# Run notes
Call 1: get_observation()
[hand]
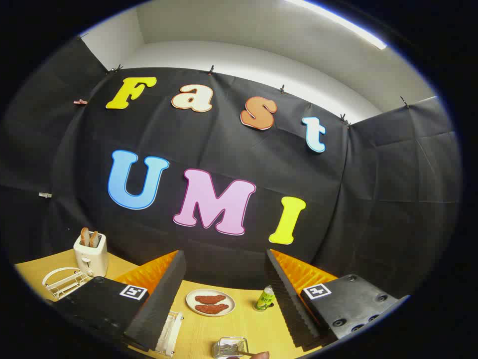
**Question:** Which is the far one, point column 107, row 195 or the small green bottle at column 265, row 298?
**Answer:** Point column 107, row 195.

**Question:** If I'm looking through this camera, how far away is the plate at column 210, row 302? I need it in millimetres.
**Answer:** 456 mm.

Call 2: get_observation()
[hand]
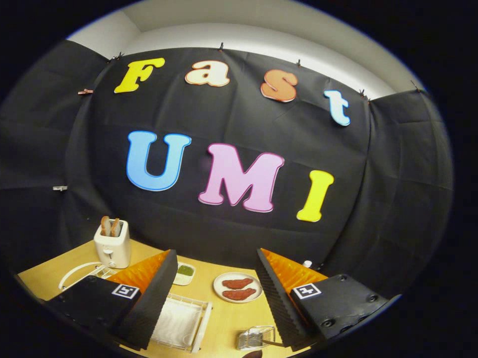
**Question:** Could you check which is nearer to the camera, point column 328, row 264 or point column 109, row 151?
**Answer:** Point column 109, row 151.

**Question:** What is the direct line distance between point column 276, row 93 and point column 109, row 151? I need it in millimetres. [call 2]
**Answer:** 957 mm.

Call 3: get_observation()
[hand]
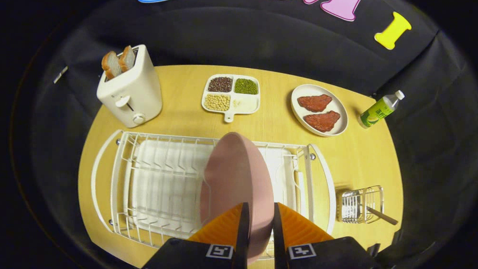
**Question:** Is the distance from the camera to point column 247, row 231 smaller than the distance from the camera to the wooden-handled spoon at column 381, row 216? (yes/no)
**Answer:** Yes.

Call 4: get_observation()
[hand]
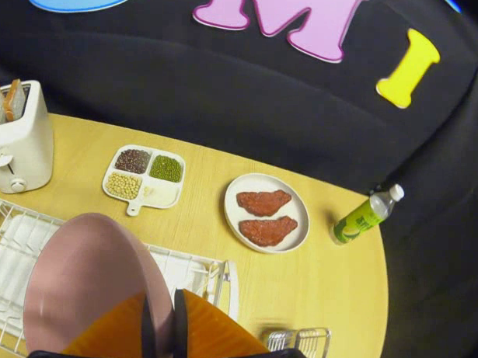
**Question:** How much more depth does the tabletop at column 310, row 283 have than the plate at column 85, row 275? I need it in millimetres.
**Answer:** 300 mm.

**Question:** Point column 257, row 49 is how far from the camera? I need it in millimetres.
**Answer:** 489 mm.

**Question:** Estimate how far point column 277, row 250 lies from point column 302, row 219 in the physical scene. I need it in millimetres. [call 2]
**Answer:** 221 mm.

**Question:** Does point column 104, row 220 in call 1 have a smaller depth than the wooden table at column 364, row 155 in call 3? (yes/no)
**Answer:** No.

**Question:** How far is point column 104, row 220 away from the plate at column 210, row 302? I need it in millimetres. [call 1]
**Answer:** 699 mm.

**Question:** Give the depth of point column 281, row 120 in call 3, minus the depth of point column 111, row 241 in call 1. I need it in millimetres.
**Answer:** -200 mm.

